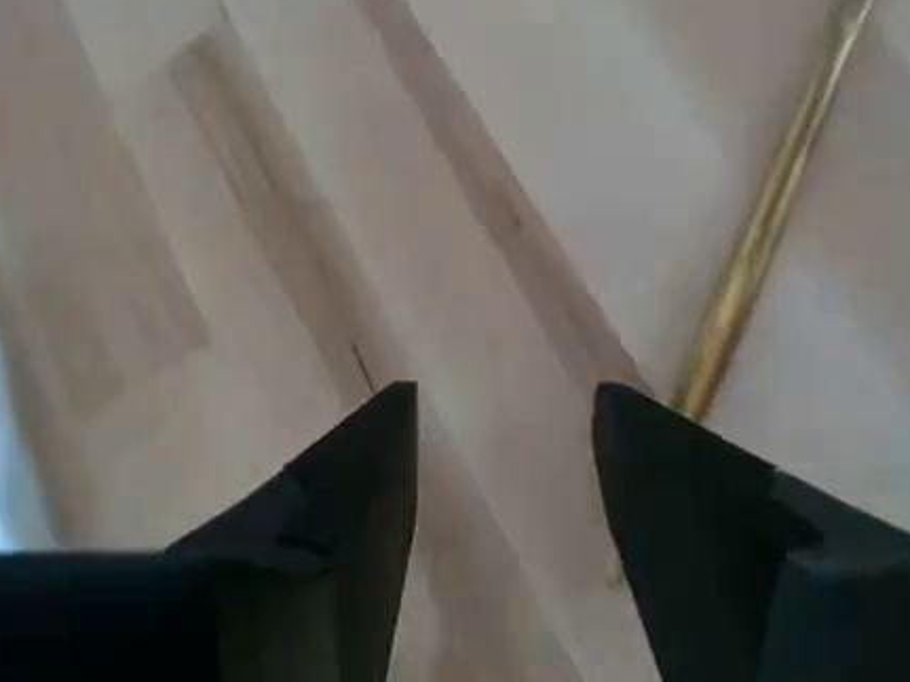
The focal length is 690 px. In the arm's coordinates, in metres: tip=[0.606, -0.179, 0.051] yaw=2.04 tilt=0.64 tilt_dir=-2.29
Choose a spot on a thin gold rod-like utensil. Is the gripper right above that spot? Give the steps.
Thin gold rod-like utensil: pixel (786, 174)
Going straight down, the gripper lands at: (556, 428)
Gap right in the image: about 0.052 m
Gap up in the image: about 0.054 m
Image right, in the arm's axes = (cos(yaw), sin(yaw)) = (cos(2.04), sin(2.04)) = (-0.452, 0.892)
Image up, in the arm's axes = (-sin(yaw), cos(yaw)) = (-0.892, -0.452)
Move = gap right * image right + gap up * image up = 0.052 * (-0.452, 0.892) + 0.054 * (-0.892, -0.452) = (-0.072, 0.022) m
Target = tip + move = (0.606, -0.179) + (-0.072, 0.022) = (0.534, -0.157) m
Length of the move = sqrt((-0.072)^2 + 0.022^2) = 0.075 m
Lined up (within 0.02 m)? 0.075 >= 0.02, so no
